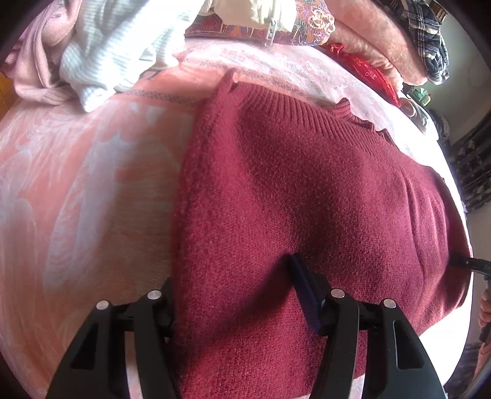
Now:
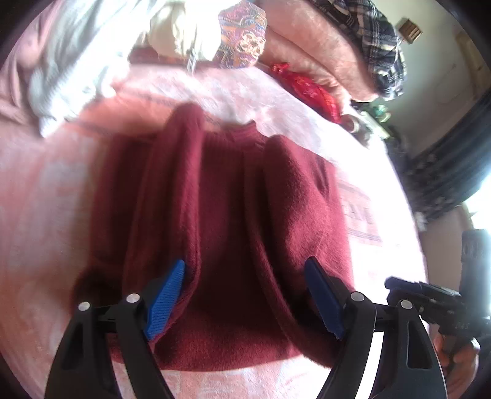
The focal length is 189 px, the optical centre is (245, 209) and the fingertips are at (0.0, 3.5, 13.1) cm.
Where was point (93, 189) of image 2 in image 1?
[177, 166]
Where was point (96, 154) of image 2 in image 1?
[172, 123]
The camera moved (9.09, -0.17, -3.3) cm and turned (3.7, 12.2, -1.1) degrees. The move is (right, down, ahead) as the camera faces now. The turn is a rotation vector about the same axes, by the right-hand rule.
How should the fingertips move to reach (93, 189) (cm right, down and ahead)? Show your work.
Match in image 1: (177, 166)
Lens distortion: too large to triangulate
Depth by eye ≈ 16.1 cm
Right of the camera ≈ -17.0 cm
Down from the camera ≈ -2.2 cm
From the fingertips = (right, down, depth) − fingertips = (-17.0, -2.2, 16.1) − (0.0, 3.5, 13.1) = (-17.0, -5.7, 3.0) cm
If I closed now, would that point be between the fingertips? no
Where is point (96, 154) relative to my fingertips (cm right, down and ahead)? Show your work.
Match in image 1: (172, 123)
Lens distortion: too large to triangulate
Depth by eye ≈ 17.6 cm
Right of the camera ≈ -18.8 cm
Down from the camera ≈ -6.9 cm
From the fingertips = (right, down, depth) − fingertips = (-18.8, -6.9, 17.6) − (0.0, 3.5, 13.1) = (-18.8, -10.4, 4.5) cm
If I closed now, would that point be between the fingertips? no
